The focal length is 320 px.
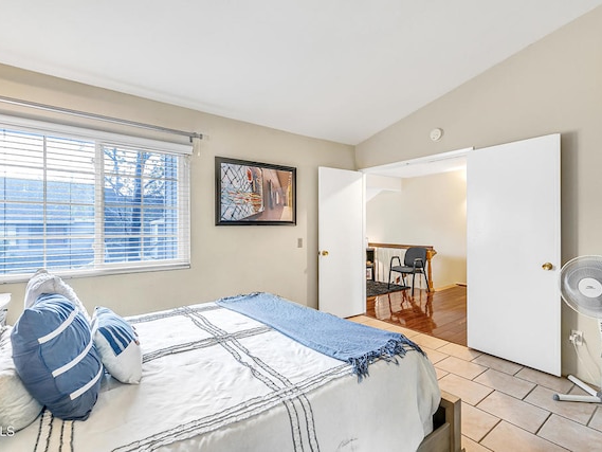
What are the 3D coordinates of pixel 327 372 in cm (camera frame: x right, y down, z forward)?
(11, 60, 130)

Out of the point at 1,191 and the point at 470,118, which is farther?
the point at 470,118

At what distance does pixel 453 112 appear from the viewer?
10.5ft

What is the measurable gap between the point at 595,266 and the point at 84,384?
292 cm

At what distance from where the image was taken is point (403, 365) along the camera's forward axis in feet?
4.77

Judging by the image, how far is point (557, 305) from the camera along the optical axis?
8.04ft

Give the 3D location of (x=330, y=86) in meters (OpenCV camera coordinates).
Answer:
(0.28, -1.31, 2.96)

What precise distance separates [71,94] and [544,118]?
3.81 meters

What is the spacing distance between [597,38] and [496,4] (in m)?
0.85

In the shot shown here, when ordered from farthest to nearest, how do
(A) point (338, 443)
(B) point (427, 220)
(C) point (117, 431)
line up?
1. (B) point (427, 220)
2. (A) point (338, 443)
3. (C) point (117, 431)

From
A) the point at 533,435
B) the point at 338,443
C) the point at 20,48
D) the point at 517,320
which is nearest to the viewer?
the point at 338,443

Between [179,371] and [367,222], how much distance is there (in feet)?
23.5

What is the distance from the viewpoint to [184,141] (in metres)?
3.02

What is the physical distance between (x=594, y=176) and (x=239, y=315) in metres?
2.82

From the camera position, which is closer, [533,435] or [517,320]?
[533,435]

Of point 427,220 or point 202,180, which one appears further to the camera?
point 427,220

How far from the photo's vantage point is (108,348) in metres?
1.23

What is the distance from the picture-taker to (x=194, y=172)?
121 inches

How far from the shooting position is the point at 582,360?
2416mm

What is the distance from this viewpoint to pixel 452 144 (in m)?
3.23

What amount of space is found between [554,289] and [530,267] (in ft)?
0.76

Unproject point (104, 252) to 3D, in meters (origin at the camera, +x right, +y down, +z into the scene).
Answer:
(-1.63, 0.22, 2.65)

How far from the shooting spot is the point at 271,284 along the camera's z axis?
3602 mm
